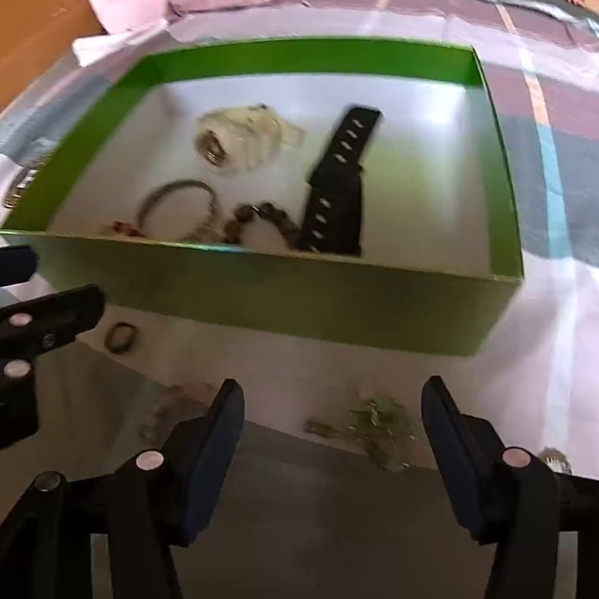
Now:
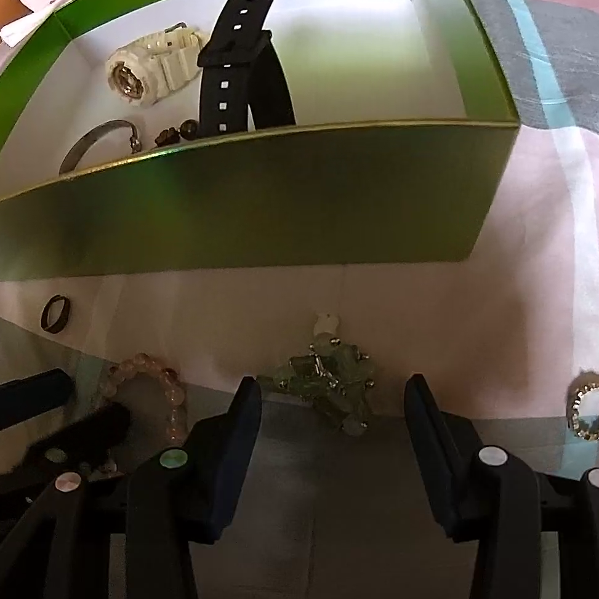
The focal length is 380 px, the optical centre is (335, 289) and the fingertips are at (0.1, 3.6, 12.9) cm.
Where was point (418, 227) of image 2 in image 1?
[444, 331]
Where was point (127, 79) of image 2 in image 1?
[212, 146]
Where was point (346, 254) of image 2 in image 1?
[384, 342]
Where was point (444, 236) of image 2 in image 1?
[457, 340]
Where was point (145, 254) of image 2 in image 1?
[216, 311]
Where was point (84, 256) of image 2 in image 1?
[153, 296]
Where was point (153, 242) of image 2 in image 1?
[228, 305]
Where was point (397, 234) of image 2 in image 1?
[429, 333]
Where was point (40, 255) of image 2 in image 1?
[109, 284]
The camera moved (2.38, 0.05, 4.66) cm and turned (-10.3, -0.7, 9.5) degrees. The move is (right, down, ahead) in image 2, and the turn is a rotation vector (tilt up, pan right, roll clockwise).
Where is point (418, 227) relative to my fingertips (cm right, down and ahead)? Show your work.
In image 1: (444, 331)
Lens distortion: too large to triangulate
Depth by eye: about 11.6 cm
Right of the camera = (x - centre x) * depth / focal length = (418 - 335) * 11.6 / 380 = 2.5 cm
Down from the camera = (y - centre y) * depth / focal length = (227 - 289) * 11.6 / 380 = -1.9 cm
Offset = (right, down, depth) - fingertips = (2.5, -1.9, 11.6) - (0.1, 3.6, 12.9) = (2.4, -5.5, -1.3) cm
If I closed now, would that point be between the fingertips? no
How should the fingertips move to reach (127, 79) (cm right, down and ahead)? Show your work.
In image 1: (212, 146)
Lens distortion: too large to triangulate
Depth by eye: about 18.2 cm
Right of the camera: about -12.9 cm
Down from the camera: about -13.0 cm
Offset = (right, down, depth) - fingertips = (-12.9, -13.0, 18.2) - (0.1, 3.6, 12.9) = (-13.0, -16.6, 5.3) cm
If I closed now, would that point be between the fingertips? no
